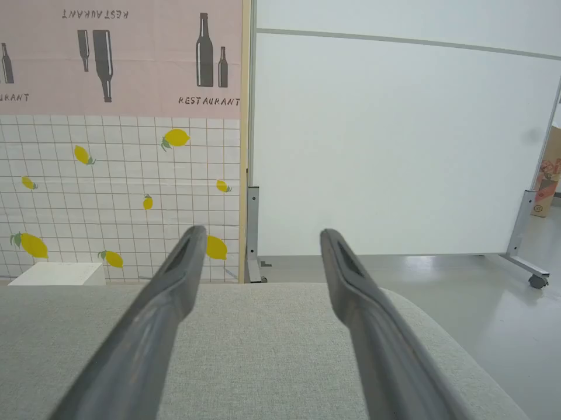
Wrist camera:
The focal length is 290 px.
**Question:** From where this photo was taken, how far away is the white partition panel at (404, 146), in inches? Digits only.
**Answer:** 44

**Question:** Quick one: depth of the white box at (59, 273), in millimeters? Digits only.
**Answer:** 822

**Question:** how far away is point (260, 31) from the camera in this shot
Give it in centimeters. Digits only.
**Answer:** 92

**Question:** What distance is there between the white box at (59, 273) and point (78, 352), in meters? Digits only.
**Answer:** 0.71

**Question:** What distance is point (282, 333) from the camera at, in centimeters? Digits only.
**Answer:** 36

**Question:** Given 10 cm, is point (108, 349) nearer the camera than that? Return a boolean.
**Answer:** true

